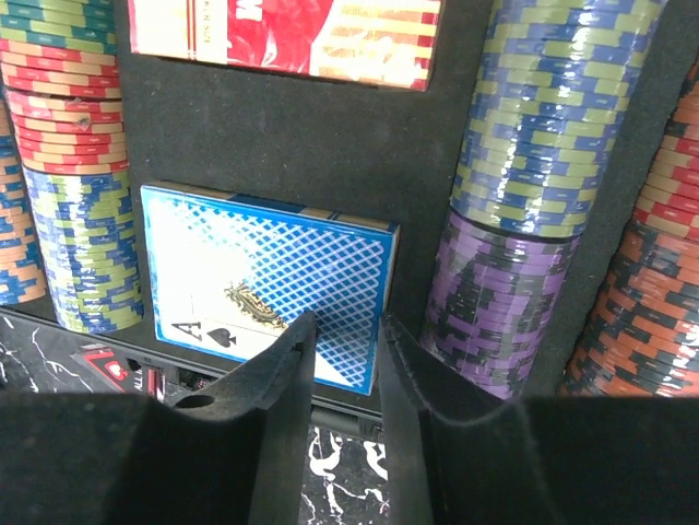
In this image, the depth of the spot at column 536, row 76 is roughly 100 mm.
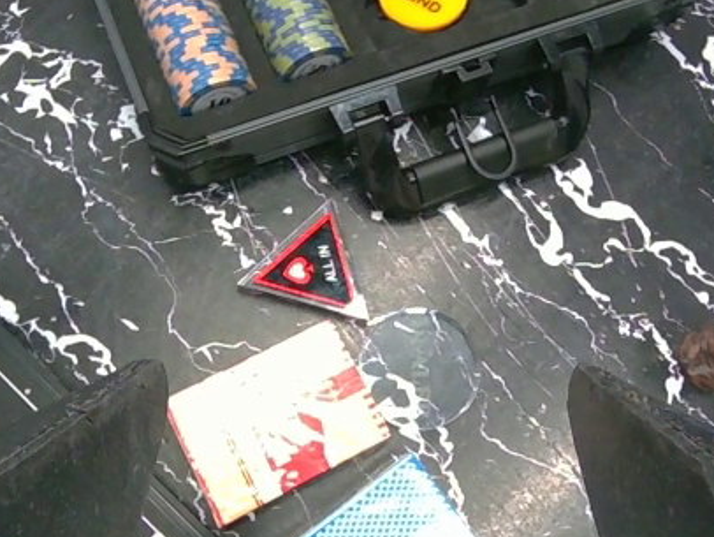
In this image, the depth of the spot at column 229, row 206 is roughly 378 mm.
